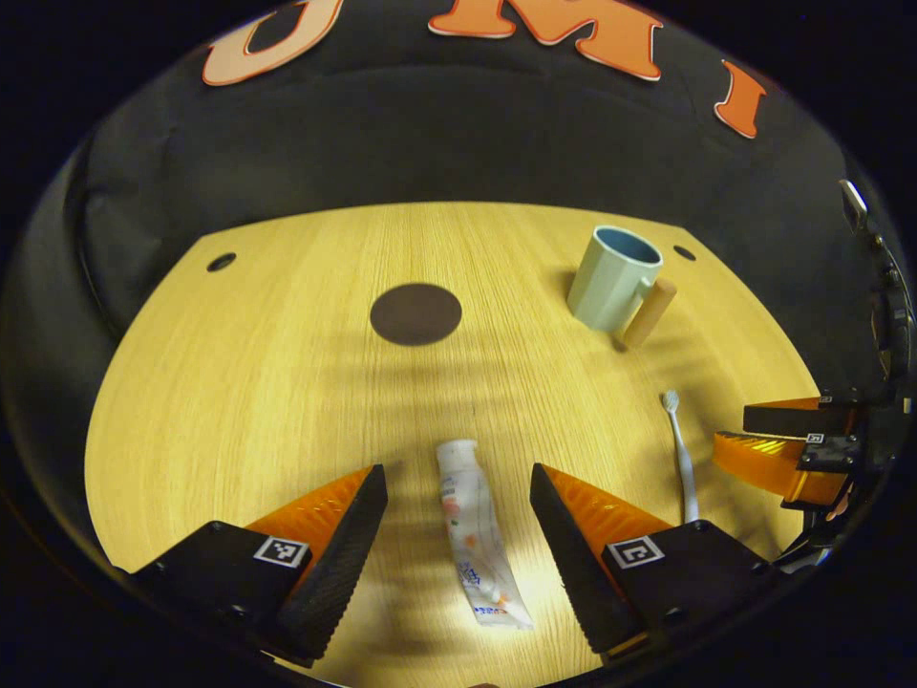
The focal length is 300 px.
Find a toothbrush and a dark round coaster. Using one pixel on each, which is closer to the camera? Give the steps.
Toothbrush: at (670, 397), depth ≈ 24.0 cm
Dark round coaster: at (415, 311), depth ≈ 30.5 cm
Depths: 24.0 < 30.5
Closer: toothbrush
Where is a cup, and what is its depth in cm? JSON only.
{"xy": [623, 268], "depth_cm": 23.5}
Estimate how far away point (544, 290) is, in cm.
34.0
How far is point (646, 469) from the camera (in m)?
0.200
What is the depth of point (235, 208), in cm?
41.0
